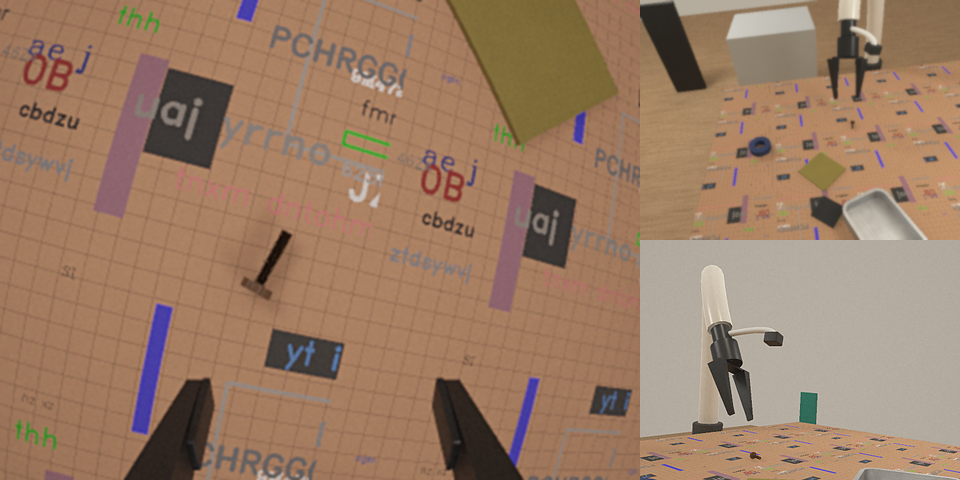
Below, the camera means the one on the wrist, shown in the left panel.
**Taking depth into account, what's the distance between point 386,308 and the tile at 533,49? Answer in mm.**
169

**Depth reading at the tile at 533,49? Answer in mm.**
278

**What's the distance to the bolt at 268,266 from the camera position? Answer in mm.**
234

